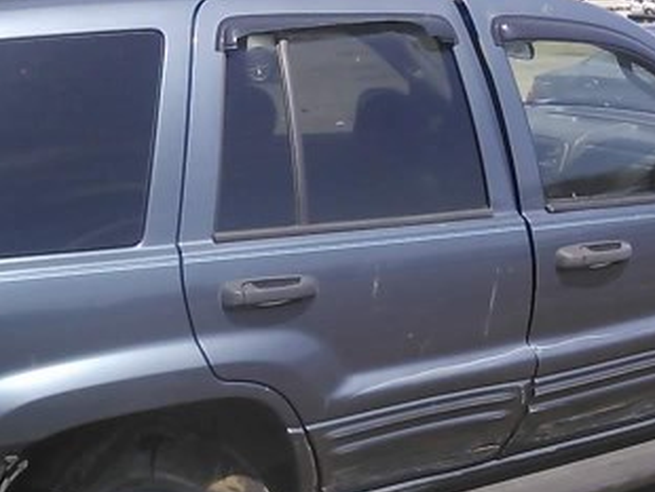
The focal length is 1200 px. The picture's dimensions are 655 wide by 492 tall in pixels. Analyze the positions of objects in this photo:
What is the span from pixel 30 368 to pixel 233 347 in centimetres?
54

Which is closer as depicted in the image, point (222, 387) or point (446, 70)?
point (222, 387)

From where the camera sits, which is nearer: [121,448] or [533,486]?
[121,448]

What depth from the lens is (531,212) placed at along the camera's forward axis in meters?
3.69

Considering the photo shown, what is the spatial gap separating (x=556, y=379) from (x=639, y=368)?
0.36 meters

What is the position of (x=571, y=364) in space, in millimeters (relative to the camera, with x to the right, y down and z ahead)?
(765, 373, 3786)

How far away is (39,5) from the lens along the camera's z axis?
3060mm

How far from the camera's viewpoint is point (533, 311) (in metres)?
3.68

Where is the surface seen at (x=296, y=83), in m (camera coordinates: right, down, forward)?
(-0.09, -0.45, 3.38)

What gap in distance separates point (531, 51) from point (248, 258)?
1327mm

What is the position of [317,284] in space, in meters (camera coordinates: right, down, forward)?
(-0.03, 0.10, 3.24)

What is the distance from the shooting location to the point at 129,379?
2937 millimetres

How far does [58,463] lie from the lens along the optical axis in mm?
3000

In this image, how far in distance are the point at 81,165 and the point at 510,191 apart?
1.34 m

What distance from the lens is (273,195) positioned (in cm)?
327

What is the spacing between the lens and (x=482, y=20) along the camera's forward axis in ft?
12.3

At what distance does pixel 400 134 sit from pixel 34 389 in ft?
4.43

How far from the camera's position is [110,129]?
3.07 meters

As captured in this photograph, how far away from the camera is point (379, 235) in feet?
11.1

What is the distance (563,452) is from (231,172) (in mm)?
1533
